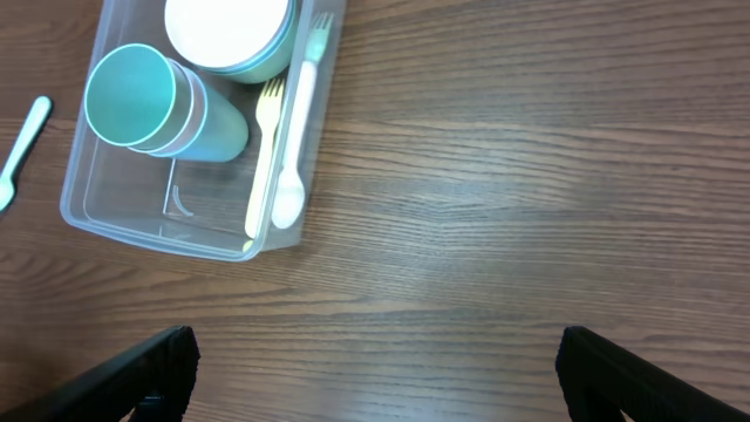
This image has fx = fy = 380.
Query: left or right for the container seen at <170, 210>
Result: left
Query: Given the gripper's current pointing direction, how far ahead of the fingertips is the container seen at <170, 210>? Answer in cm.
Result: 28.8 cm
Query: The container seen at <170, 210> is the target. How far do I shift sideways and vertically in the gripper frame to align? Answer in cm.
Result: left 21.3 cm, down 9.5 cm
